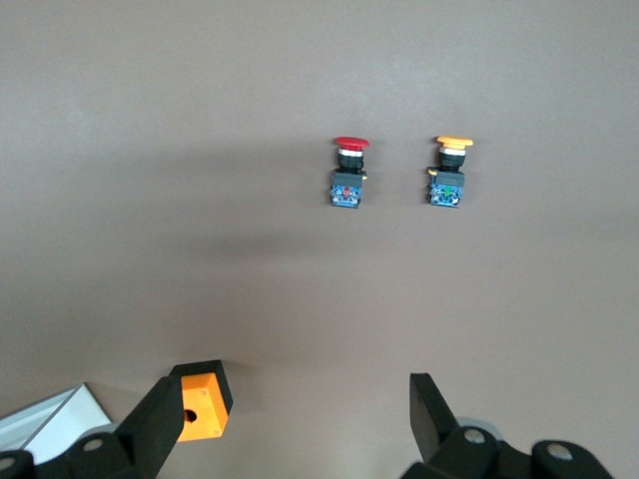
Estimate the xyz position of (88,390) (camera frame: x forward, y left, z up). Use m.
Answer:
(0.563, 0.344, -0.220)

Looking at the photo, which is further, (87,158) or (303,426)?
(303,426)

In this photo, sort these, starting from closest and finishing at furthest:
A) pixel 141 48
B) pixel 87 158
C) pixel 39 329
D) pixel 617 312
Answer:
pixel 141 48, pixel 87 158, pixel 617 312, pixel 39 329

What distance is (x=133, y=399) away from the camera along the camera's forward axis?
1.870 feet

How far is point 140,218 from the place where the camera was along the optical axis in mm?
489

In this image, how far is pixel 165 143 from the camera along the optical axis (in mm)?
460

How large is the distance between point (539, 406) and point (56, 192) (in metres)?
0.71

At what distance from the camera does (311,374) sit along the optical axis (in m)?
0.55

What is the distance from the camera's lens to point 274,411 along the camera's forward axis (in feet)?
1.86

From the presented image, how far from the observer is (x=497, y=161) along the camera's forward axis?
451 millimetres

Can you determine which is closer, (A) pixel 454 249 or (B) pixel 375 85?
(B) pixel 375 85

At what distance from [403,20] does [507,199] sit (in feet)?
0.78

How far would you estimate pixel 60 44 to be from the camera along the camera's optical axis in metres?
0.43

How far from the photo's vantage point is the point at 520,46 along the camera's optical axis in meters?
0.41

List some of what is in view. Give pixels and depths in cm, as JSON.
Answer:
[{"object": "red button", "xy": [348, 173], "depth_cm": 43.8}]

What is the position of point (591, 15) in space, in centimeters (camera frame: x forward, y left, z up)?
(40.4, -28.4, 23.8)

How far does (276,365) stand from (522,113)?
0.45 meters

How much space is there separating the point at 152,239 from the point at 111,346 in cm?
17.8
